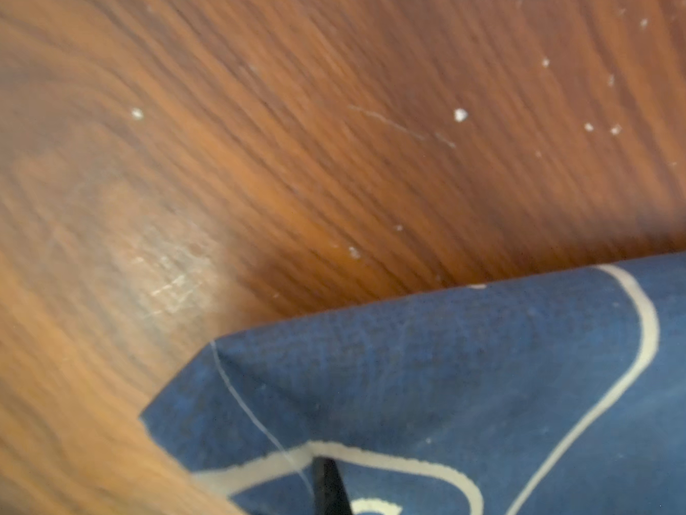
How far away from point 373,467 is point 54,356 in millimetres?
98

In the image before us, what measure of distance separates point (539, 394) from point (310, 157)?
0.090m

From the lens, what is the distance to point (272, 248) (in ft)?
0.314

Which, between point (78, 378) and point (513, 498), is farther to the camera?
point (513, 498)

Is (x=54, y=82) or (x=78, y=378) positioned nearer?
(x=54, y=82)

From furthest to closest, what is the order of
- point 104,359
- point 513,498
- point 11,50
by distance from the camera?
point 513,498, point 104,359, point 11,50

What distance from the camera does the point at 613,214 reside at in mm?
113

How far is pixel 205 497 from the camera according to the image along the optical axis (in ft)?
0.379

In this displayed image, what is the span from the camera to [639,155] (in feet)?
0.357

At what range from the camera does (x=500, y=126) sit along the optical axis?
0.324 feet

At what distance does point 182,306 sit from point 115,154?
0.042m

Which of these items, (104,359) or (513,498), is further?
(513,498)

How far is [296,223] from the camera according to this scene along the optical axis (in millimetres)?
95

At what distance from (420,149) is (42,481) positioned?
15.3 centimetres

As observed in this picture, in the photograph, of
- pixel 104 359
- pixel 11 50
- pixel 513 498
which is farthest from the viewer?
pixel 513 498

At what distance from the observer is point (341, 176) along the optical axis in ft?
0.308

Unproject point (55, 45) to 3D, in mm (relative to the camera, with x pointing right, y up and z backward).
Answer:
(-67, 46, -73)

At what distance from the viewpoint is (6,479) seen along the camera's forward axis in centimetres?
10.0

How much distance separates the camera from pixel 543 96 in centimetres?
9.9

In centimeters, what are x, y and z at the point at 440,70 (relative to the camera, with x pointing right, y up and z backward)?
(2.4, 4.5, -9.1)

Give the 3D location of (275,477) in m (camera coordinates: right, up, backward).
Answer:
(-0.017, -0.050, -0.082)

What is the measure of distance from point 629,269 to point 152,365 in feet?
0.452

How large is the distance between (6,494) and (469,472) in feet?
0.492
